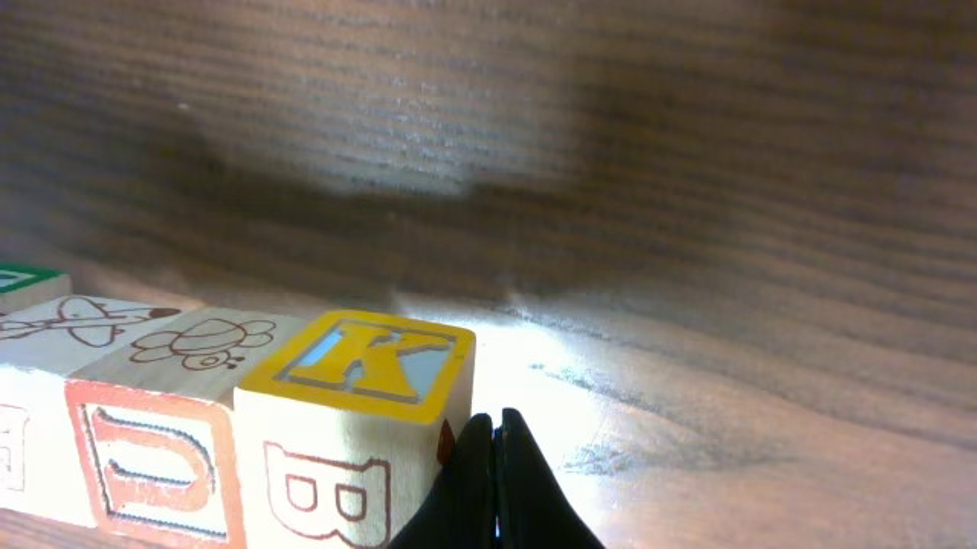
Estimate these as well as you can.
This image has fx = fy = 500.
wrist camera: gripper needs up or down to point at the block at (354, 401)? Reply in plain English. Up, as the camera sees it.
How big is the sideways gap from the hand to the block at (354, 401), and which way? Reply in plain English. 0.019 meters to the left, more or less.
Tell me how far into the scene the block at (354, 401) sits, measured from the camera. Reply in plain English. 0.074 meters from the camera.
